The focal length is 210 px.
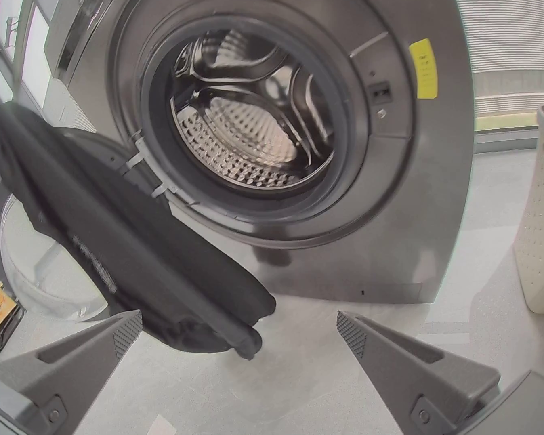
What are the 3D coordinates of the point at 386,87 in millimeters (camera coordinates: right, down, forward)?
(116, -124, 174)

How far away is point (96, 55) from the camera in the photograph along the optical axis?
0.640ft

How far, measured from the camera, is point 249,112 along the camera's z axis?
52.0 centimetres

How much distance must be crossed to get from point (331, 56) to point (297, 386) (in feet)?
1.894

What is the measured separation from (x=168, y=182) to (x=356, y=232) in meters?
0.354

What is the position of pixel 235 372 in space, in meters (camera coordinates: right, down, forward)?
(-0.080, 0.400, 0.465)

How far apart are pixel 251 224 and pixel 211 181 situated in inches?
4.77

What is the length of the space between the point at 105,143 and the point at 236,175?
27.2cm

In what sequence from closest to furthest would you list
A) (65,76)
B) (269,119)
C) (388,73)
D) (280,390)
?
(388,73) < (65,76) < (280,390) < (269,119)

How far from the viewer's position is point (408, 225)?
280 mm

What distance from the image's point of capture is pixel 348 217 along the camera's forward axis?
306mm

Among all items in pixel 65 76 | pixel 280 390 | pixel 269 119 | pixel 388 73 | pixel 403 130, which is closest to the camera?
pixel 388 73

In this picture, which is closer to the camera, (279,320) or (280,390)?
(280,390)

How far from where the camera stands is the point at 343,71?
17.8 centimetres

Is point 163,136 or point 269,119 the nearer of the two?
point 163,136

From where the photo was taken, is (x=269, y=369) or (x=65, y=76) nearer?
(x=65, y=76)

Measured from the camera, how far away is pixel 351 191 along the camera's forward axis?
10.82 inches

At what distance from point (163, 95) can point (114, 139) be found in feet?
0.506

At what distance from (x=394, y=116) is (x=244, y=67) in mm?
400

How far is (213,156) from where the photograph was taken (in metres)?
0.436

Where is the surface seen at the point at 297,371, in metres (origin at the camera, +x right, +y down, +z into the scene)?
(0.069, 0.353, 0.427)

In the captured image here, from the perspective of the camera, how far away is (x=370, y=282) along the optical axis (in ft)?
1.325

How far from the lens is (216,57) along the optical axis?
1.431 ft
